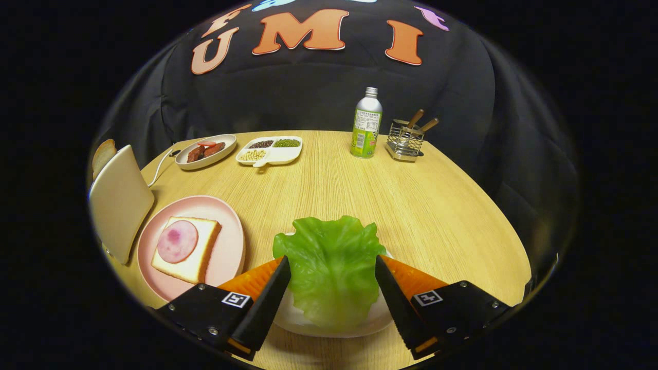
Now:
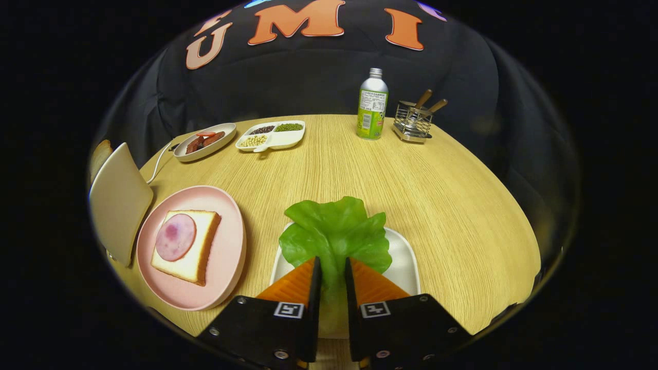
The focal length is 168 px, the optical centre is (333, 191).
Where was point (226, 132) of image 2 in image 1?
[226, 144]
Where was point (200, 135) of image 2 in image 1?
[201, 145]
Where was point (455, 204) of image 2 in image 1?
[440, 220]
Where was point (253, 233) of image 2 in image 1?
[251, 242]
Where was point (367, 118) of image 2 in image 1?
[361, 138]
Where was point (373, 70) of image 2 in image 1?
[369, 89]
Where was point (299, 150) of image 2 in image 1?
[296, 166]
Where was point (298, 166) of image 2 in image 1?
[294, 182]
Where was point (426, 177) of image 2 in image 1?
[414, 195]
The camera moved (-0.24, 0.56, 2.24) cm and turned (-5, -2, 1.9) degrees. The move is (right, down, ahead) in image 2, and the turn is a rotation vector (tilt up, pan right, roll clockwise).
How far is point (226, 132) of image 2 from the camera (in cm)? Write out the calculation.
Same point in image 1: (226, 144)
Lens distortion: too large to triangulate
Depth by eye ~ 41.8 cm
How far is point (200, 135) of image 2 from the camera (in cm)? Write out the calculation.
Same point in image 1: (201, 145)
Lens distortion: too large to triangulate
Depth by eye ~ 34.5 cm
